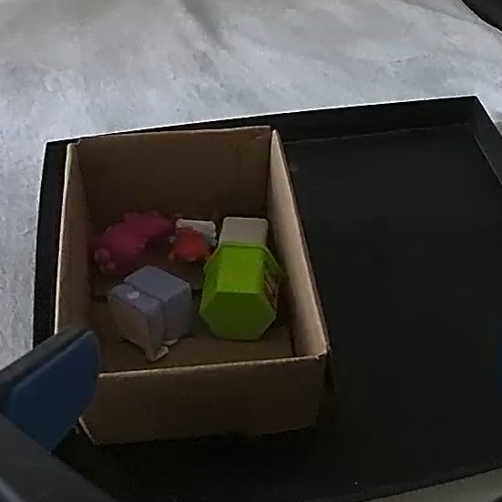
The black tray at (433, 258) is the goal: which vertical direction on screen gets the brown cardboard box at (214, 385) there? up
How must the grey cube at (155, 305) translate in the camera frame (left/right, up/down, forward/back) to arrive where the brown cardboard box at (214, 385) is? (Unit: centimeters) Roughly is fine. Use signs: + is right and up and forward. (+5, -3, -7)
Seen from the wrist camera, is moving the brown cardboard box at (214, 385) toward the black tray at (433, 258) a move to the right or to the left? right
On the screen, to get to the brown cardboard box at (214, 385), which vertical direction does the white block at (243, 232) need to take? down
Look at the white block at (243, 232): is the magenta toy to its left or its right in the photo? left
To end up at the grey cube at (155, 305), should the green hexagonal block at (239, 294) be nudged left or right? left
